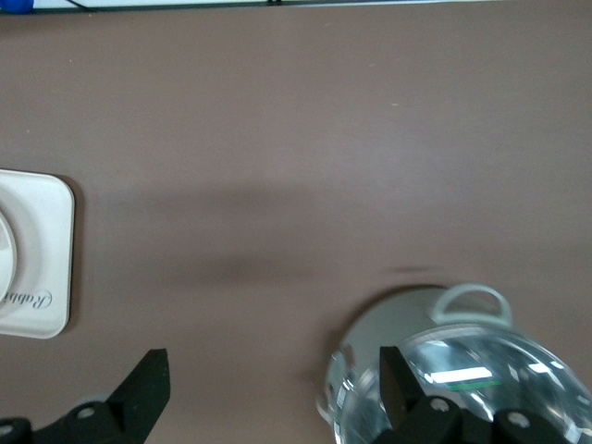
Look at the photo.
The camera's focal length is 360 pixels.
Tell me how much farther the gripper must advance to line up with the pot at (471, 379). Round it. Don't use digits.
twenty-three centimetres
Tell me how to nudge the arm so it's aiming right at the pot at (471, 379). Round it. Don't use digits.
right: twenty-one centimetres, down: fifteen centimetres
